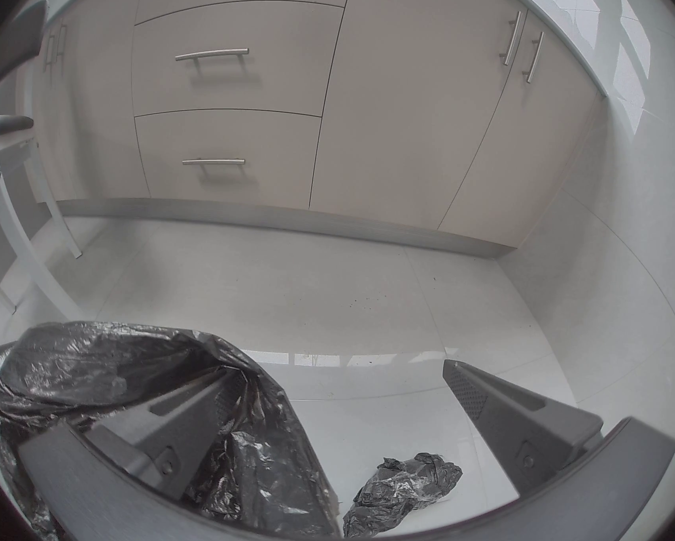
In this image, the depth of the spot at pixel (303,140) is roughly 376 mm.
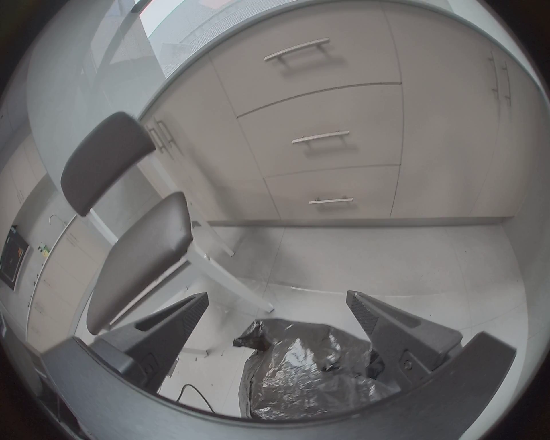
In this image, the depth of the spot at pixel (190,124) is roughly 427 mm.
